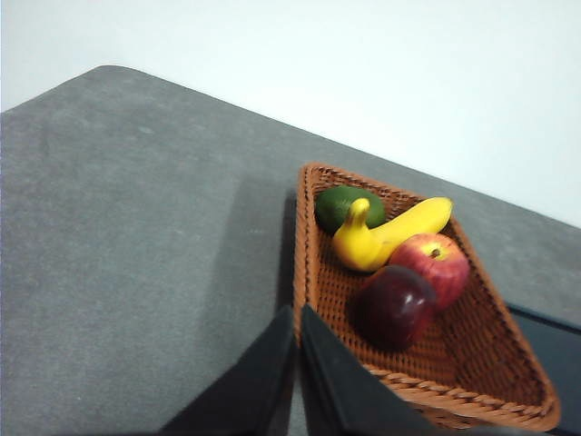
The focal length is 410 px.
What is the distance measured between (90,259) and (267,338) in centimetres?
27.2

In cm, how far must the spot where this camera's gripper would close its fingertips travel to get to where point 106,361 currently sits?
19.3

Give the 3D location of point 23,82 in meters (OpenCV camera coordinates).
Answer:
(-0.461, -0.230, 0.695)

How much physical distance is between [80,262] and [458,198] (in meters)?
0.623

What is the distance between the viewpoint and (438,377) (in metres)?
0.342

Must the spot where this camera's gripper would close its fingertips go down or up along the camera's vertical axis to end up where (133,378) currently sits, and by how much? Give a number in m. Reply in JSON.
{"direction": "down", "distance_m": 0.070}

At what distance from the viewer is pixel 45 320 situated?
0.269 meters

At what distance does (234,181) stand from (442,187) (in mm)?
424

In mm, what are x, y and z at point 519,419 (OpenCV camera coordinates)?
(141, 127, 262)

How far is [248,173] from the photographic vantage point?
53.1cm

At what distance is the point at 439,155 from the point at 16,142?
2.126 ft

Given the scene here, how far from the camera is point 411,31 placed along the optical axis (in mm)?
645

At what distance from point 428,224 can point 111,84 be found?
19.16 inches

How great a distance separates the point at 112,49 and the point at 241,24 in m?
0.215

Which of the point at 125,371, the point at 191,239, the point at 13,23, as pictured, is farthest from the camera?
the point at 13,23

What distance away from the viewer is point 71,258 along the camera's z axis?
31.8cm

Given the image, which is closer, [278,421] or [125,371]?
[278,421]

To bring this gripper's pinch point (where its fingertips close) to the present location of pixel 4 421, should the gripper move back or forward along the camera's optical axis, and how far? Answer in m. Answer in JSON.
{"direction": "forward", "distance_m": 0.090}

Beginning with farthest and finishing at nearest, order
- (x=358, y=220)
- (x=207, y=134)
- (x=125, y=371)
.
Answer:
(x=207, y=134), (x=358, y=220), (x=125, y=371)

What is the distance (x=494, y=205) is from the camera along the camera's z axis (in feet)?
2.537

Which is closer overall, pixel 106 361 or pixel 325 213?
pixel 106 361

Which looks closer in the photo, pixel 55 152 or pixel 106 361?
pixel 106 361

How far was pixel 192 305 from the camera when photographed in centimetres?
32.2

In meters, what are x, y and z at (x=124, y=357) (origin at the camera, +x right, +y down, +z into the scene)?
(-0.112, 0.090, 0.268)

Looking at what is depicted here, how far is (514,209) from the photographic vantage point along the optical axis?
79.3cm

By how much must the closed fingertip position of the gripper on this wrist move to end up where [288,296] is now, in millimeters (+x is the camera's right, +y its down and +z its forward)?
(-9, 40, 247)

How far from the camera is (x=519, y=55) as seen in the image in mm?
662
